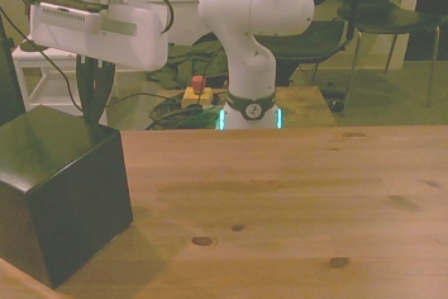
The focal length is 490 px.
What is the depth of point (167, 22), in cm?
59.9
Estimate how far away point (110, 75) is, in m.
0.67
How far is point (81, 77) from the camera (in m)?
0.67
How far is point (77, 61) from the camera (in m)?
0.67
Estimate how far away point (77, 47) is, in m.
0.65
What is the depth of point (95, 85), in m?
0.66
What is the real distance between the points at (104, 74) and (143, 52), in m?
0.07
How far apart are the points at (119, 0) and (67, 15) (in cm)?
7.9
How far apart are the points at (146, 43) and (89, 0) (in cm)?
8.8
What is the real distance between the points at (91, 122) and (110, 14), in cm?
15.1
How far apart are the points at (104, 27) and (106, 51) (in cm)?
3.0
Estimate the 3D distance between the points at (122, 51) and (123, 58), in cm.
0.9
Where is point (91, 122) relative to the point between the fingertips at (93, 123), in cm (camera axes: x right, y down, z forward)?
0.1, -0.1, -1.3
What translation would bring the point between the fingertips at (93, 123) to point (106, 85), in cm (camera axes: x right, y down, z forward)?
2.4, -4.9, -3.0
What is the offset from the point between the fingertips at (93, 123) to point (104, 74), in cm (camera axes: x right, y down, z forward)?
2.3, -6.1, -4.8
